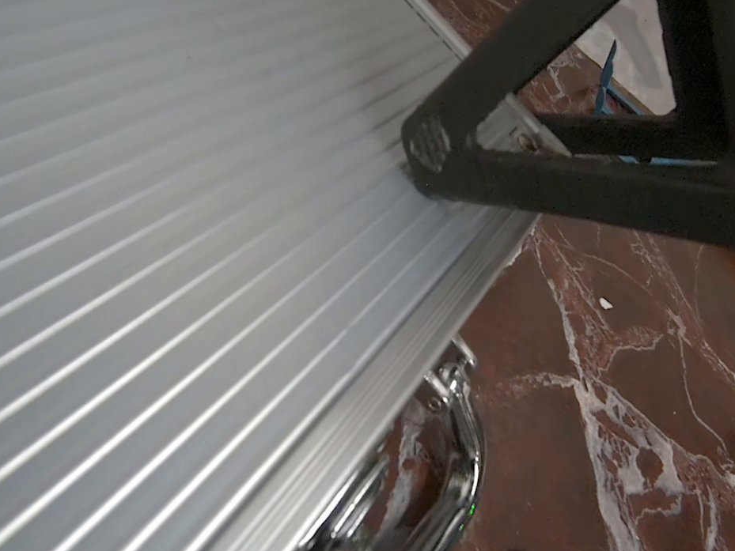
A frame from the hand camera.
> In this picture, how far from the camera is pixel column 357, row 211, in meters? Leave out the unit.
0.105
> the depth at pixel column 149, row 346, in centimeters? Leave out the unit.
7.8
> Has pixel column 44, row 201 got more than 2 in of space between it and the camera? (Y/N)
Y
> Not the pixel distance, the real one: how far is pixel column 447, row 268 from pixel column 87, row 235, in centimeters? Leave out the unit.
6.1
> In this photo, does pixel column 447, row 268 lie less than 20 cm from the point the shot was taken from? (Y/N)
Y
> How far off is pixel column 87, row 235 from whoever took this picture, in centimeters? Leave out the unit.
8.3
